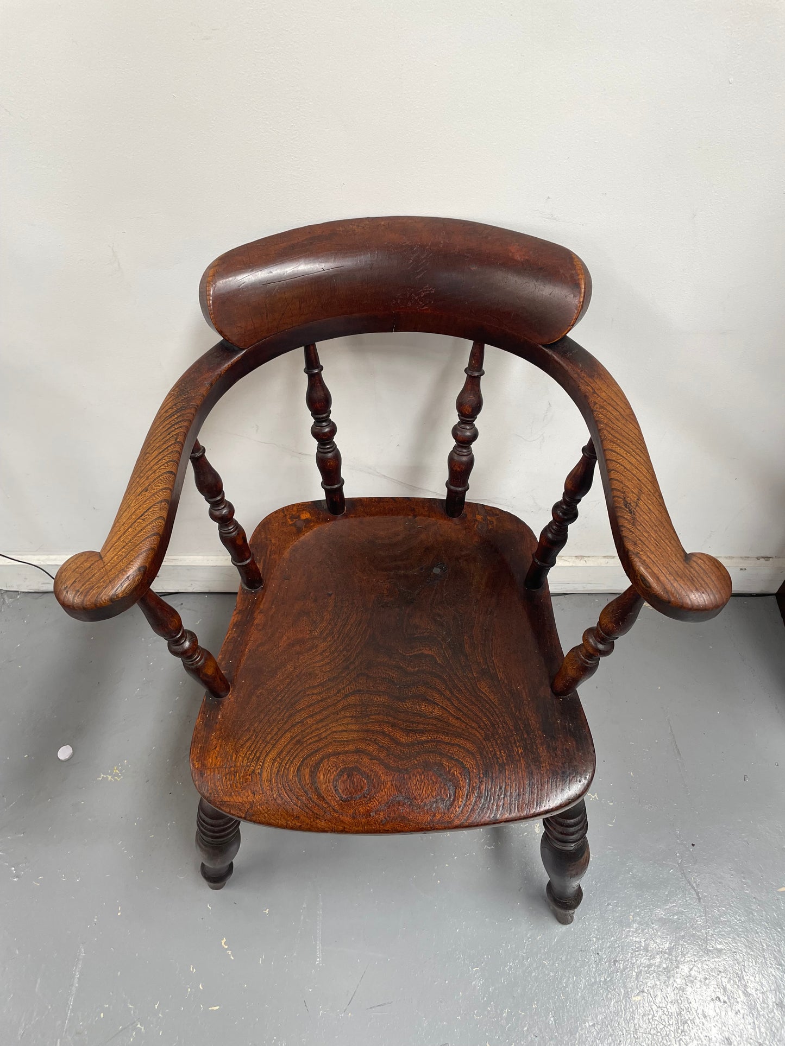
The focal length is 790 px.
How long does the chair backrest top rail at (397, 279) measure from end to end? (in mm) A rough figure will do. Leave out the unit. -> 411
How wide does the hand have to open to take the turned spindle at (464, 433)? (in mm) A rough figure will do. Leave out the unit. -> 31
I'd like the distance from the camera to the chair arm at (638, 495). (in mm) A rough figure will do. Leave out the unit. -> 718
